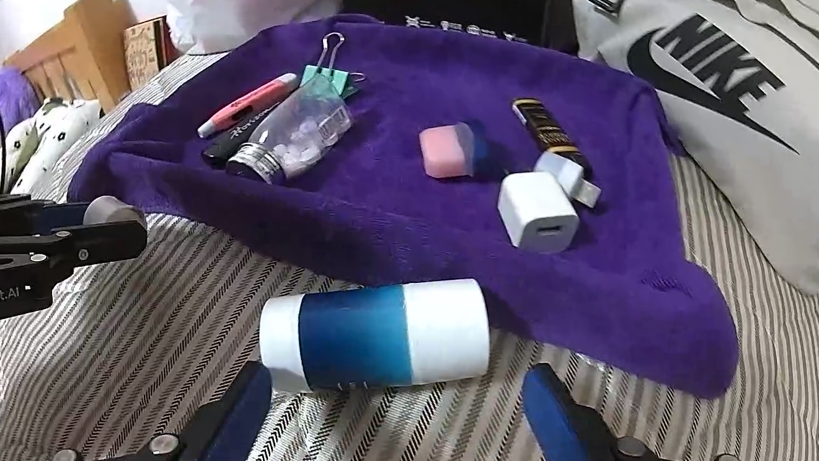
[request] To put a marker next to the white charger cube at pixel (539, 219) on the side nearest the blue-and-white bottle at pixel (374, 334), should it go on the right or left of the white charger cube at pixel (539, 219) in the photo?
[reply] left
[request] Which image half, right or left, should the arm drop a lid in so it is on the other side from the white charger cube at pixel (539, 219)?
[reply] left
